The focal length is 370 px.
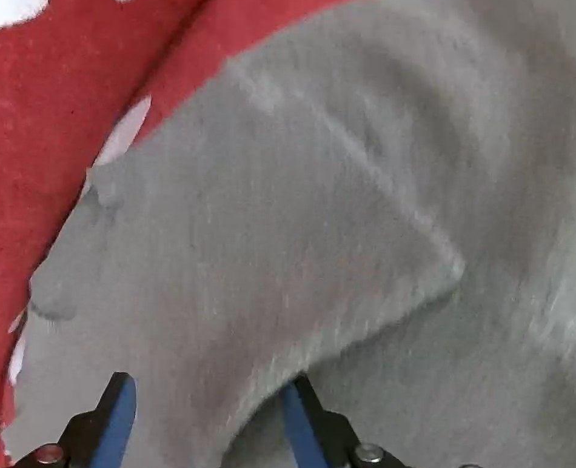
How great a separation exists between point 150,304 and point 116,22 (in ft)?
0.63

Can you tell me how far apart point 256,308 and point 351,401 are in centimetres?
5.2

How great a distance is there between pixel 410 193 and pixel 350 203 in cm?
2.3

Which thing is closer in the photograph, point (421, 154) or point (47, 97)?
point (421, 154)

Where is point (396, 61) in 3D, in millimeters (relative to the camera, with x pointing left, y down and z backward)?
(-50, -75, -146)

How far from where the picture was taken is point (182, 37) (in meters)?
0.25

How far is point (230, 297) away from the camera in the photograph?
0.15 meters

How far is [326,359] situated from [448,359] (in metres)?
0.04

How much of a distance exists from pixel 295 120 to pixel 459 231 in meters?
0.08

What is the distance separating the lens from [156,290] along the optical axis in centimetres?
18.6

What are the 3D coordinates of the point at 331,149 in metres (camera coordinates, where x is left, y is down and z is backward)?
(-0.018, -0.033, -0.145)

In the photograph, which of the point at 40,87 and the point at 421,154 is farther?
the point at 40,87

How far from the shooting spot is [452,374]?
4.50 inches

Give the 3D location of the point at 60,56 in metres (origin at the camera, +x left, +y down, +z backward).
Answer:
(0.143, -0.127, -0.198)

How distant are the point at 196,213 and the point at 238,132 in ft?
0.15

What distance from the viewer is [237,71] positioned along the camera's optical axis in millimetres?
182

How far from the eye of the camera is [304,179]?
15.0cm

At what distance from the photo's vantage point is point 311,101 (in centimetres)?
16.0

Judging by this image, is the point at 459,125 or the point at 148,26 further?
the point at 148,26

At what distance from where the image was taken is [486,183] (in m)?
0.13

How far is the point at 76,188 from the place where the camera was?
11.29 inches
